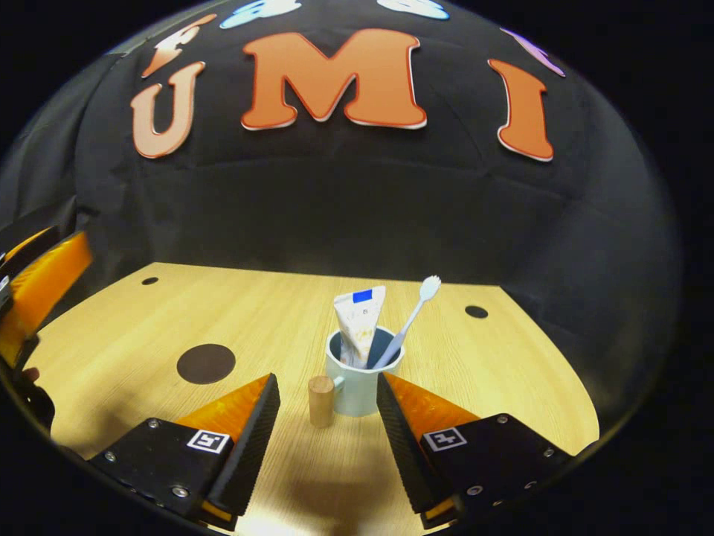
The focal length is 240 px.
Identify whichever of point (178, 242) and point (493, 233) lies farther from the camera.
point (178, 242)
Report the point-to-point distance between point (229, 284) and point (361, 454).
around 19.2 in
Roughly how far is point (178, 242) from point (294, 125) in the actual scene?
around 19.6 in
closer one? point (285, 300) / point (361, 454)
point (361, 454)
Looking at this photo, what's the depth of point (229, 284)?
around 19.8 in
